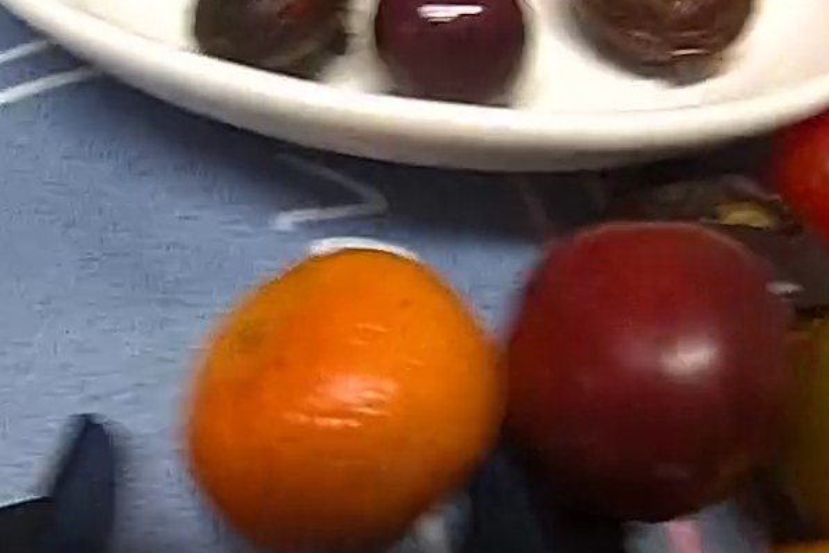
Q: A curtain drawn across the picture starting from the right side would cover which first, the dark plum or the small orange mandarin at column 340, row 405?
A: The dark plum.
Q: Does the dark plum sit sideways between the small orange mandarin at column 340, row 405 and the image's right edge?
A: Yes.
